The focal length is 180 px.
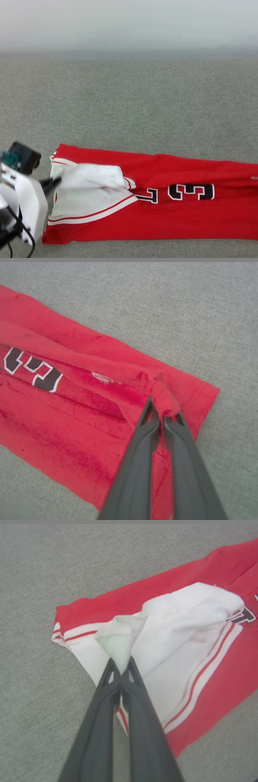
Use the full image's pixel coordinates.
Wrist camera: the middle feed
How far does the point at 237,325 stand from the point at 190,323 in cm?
4.9

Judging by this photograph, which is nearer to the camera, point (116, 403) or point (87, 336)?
point (116, 403)

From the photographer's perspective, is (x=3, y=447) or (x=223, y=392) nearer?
(x=223, y=392)

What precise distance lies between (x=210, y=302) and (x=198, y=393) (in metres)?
0.105

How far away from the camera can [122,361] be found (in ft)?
0.562

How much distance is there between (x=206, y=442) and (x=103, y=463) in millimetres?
91

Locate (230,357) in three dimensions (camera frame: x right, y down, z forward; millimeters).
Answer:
(97, -32, 155)

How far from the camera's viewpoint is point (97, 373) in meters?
0.165

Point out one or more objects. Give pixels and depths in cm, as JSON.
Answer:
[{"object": "red fabric", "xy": [49, 420], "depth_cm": 18.2}]

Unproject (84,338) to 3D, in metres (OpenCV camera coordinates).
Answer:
(-0.045, -0.055, 0.191)

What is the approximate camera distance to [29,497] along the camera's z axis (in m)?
0.183

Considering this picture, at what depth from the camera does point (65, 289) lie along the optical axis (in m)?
0.229

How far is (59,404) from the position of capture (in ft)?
0.607

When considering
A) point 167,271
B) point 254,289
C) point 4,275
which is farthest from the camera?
point 4,275

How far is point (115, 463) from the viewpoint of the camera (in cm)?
15.6

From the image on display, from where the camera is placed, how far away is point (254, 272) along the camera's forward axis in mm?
178

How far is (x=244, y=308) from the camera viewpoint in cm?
16.7

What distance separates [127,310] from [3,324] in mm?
138
